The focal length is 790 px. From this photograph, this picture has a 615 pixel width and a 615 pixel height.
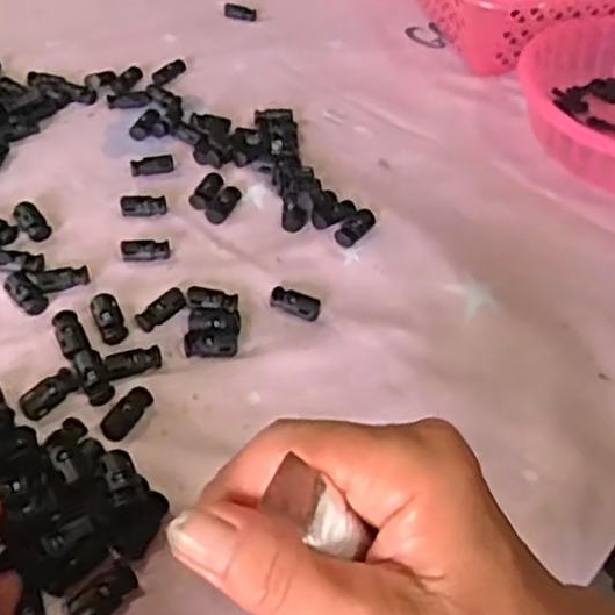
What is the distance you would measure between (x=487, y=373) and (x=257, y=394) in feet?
0.384

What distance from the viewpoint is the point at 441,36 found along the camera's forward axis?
2.054ft

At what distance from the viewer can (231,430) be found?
380mm

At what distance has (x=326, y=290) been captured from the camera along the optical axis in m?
0.437

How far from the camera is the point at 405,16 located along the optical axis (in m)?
0.645

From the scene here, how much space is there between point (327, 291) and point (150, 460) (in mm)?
134

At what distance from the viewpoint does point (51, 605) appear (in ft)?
1.050

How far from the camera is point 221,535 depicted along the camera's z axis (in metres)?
0.217

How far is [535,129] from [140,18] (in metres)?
0.332

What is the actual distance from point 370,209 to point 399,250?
0.110 feet

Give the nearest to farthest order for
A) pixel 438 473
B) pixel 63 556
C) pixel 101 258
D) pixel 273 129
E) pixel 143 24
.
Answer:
pixel 438 473
pixel 63 556
pixel 101 258
pixel 273 129
pixel 143 24

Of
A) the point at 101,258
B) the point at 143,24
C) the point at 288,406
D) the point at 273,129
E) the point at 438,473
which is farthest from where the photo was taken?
the point at 143,24

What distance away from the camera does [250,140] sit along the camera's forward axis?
517 millimetres

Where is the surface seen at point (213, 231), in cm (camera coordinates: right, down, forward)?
(-5.6, -4.5, 46.7)

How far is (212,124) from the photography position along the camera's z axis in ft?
1.724

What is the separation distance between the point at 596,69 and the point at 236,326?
35.9cm

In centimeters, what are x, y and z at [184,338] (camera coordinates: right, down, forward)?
(-6.3, 1.6, 40.8)

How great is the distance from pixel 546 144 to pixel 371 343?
0.207 m

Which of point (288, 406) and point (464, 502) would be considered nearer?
point (464, 502)

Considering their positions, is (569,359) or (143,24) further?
(143,24)

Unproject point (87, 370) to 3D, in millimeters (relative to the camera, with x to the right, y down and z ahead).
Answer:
(-107, 30, 387)

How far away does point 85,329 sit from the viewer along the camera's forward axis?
1.332ft

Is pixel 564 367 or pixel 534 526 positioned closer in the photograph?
pixel 534 526
